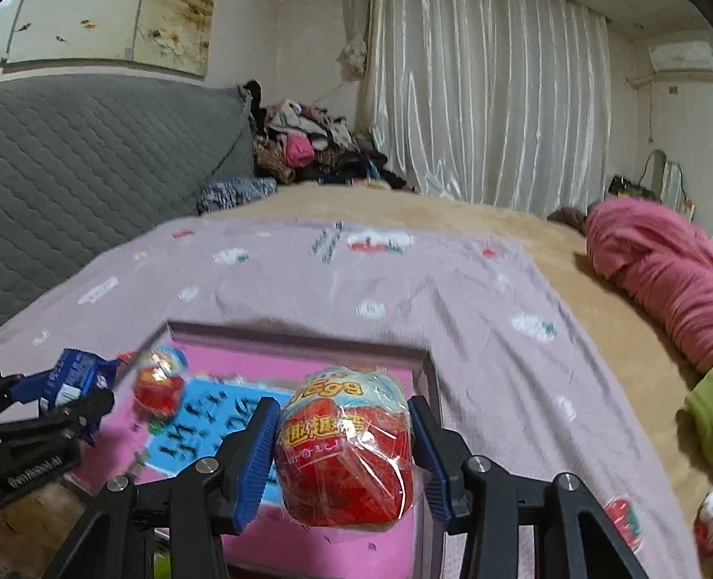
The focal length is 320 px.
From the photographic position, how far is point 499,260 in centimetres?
61.7

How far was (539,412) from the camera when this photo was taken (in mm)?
255

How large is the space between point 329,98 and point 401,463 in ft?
8.678

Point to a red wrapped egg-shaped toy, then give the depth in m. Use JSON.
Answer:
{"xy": [348, 457], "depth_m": 0.079}

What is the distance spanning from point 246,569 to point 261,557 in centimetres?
3.0

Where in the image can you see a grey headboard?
(65, 169)

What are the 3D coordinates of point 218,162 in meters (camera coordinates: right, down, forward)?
(-0.583, -0.563, 1.190)

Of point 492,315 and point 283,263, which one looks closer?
point 492,315

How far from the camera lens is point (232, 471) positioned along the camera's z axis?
0.066 metres

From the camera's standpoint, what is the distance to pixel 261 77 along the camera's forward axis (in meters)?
1.902

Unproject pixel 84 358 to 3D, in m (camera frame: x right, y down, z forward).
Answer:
(-0.190, 0.042, 0.155)

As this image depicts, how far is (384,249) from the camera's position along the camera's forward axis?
0.624m

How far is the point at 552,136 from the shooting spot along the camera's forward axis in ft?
6.675

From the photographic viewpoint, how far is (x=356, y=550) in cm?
14.9

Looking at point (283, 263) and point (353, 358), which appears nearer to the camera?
point (353, 358)

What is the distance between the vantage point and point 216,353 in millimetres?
320

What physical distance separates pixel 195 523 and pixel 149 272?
57.5 cm

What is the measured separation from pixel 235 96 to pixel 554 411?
5.963 ft

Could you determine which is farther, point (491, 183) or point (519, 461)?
point (491, 183)
